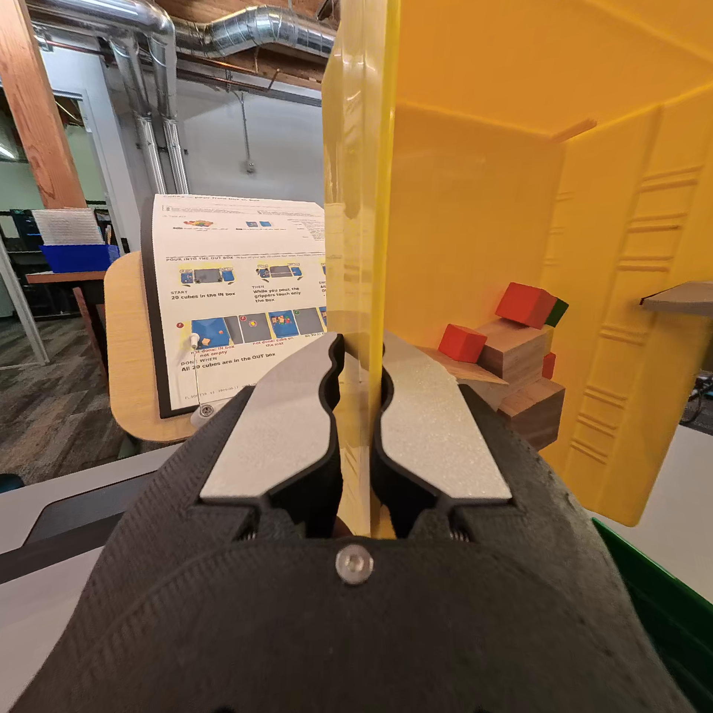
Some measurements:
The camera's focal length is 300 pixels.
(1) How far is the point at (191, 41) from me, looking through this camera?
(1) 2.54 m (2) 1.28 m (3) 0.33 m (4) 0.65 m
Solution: (1) 2.54 m
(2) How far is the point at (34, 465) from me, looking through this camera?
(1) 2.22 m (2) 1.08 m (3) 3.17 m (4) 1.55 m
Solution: (4) 1.55 m
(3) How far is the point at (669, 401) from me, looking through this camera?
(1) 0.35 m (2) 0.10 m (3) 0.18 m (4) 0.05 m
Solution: (3) 0.18 m
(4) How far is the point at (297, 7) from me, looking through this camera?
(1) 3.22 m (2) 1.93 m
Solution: (1) 3.22 m
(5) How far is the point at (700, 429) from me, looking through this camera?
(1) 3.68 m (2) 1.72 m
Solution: (2) 1.72 m
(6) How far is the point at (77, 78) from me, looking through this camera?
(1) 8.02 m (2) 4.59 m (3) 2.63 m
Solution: (3) 2.63 m
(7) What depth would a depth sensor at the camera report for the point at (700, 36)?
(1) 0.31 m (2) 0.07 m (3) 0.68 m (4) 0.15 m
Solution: (4) 0.15 m
